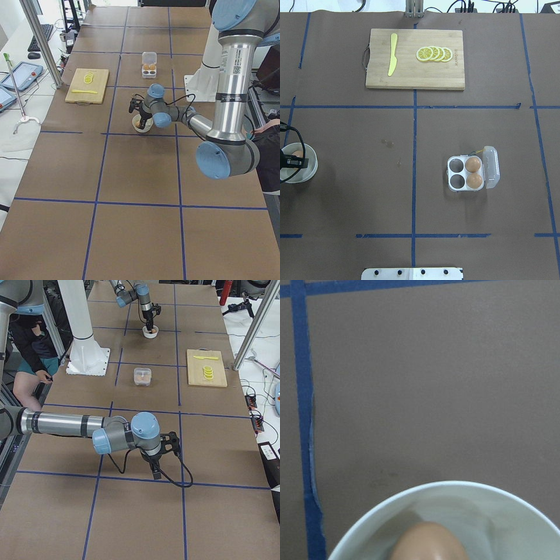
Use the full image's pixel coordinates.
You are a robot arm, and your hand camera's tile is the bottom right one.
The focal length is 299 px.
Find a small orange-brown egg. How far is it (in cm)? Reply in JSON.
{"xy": [429, 549], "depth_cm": 14.6}
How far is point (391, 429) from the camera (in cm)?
18.7
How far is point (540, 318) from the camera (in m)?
0.216
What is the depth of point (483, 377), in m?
0.201
